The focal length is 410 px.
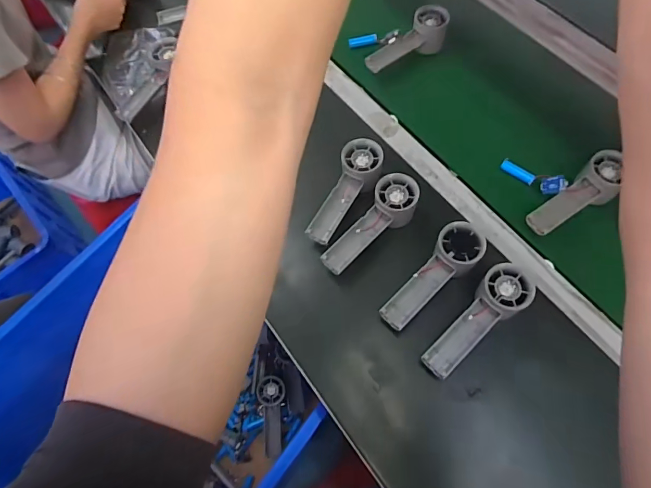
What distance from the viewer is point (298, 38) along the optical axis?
179 mm

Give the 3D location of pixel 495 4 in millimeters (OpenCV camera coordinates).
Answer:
(315, -443, 753)

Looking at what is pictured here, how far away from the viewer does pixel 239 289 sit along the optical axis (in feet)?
0.56

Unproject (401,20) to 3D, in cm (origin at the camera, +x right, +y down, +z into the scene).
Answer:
(13.3, -39.0, 71.4)

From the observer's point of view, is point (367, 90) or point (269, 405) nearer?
point (367, 90)

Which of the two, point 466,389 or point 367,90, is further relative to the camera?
point 367,90

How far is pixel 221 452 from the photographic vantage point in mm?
817

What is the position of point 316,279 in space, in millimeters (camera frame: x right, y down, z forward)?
(-11, 48, 555)

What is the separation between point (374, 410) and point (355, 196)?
27.9 cm

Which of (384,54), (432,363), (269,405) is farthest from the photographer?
(269,405)

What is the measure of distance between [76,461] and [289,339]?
1.110 ft

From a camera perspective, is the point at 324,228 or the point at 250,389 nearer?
the point at 324,228

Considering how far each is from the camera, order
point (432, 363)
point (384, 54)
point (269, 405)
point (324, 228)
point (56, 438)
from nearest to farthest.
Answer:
point (56, 438)
point (432, 363)
point (324, 228)
point (384, 54)
point (269, 405)

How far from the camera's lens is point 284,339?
0.52 metres

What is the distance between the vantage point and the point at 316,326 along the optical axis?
0.54 m

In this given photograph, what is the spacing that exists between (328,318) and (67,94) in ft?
1.94

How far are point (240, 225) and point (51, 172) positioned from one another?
802 millimetres

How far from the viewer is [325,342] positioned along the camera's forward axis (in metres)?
0.53

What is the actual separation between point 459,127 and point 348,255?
0.29 meters

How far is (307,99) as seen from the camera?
19.6 cm

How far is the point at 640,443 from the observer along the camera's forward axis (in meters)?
0.16

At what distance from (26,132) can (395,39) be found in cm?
63.7

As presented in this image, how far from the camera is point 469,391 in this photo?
1.623 ft
